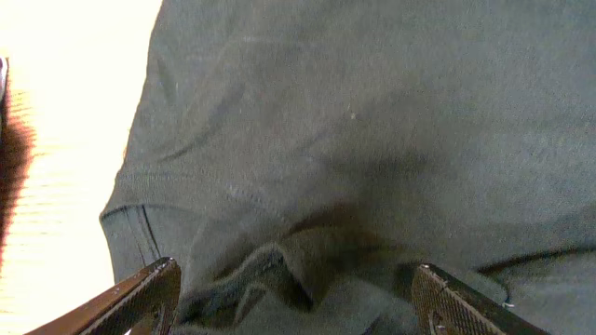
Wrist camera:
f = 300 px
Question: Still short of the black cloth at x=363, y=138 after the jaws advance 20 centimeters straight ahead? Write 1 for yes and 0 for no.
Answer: 0

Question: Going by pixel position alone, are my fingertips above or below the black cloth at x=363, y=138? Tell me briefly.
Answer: The fingertips appear below the black cloth at x=363, y=138 in the picture.

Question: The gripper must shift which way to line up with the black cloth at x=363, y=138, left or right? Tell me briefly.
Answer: That's right.

